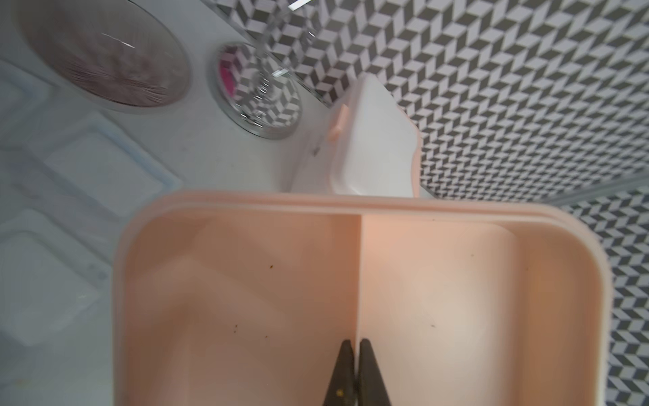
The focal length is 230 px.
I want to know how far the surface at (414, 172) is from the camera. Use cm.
40.5 cm
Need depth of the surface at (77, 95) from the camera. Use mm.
246 mm
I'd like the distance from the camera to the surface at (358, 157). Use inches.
12.1 in
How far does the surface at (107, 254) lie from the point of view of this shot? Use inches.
9.1 in
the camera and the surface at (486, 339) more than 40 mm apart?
yes
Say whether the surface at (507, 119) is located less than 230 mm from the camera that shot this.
no
